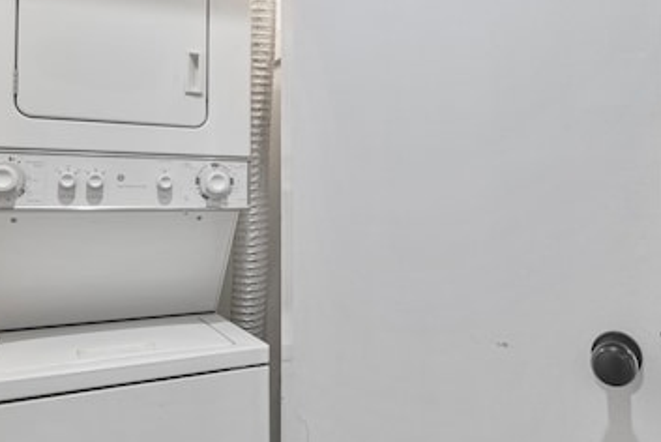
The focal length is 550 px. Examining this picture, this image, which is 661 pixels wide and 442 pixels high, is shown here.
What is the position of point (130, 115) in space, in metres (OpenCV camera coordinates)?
(-0.46, -0.25, 1.30)

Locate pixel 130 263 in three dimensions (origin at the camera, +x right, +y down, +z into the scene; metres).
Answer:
(-0.49, 0.10, 1.40)

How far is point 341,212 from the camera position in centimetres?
96

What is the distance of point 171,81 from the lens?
52.7 inches

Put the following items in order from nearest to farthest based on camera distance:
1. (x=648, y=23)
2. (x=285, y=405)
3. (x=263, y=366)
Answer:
1. (x=648, y=23)
2. (x=285, y=405)
3. (x=263, y=366)

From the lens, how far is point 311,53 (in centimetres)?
95

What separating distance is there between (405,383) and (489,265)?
25 centimetres

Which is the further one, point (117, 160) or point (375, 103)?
point (117, 160)

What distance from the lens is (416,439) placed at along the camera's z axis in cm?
96

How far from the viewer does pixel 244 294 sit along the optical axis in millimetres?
1637

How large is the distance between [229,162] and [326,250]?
1.80 feet

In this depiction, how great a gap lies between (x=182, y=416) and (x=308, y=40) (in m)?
0.78

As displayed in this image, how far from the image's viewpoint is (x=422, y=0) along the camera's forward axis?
906mm

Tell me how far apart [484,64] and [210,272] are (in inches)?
36.6

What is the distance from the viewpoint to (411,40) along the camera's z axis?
0.91m

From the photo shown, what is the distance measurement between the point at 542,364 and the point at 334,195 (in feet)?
1.47

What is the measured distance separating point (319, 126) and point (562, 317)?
0.52 m

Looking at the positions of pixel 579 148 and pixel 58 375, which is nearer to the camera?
pixel 579 148

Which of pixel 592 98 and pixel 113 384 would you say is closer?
pixel 592 98

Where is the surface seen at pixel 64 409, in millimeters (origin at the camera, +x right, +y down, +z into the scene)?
(-489, 346, 1079)

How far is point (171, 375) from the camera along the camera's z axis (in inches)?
45.5

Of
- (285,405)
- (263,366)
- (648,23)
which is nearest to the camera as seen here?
(648,23)

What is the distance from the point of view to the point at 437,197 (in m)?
0.92
